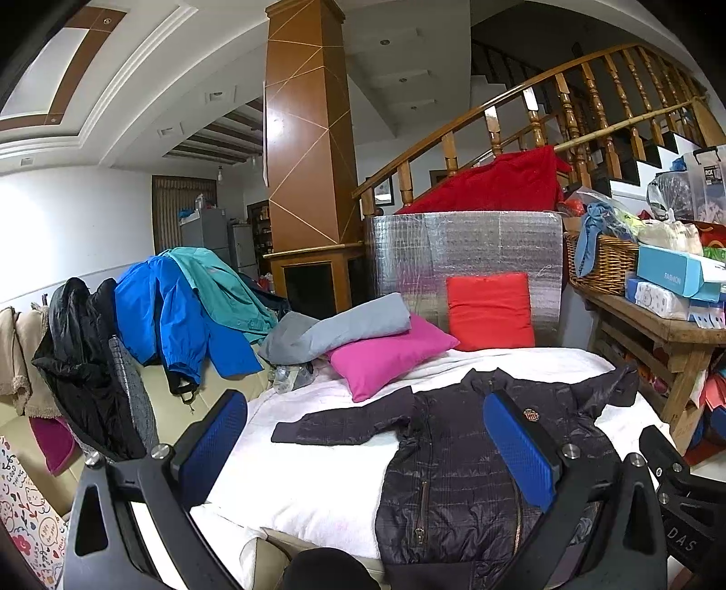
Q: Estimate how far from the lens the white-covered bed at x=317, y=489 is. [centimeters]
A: It's roughly 47.6 cm from the lens.
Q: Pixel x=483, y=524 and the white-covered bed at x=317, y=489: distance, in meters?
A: Around 0.325 m.
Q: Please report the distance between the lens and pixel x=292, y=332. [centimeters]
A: The depth is 103.6 cm.
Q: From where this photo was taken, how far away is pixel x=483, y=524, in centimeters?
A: 32.6 cm from the camera.
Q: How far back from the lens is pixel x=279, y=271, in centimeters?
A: Maybe 137.4 cm.
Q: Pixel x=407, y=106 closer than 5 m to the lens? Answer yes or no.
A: yes
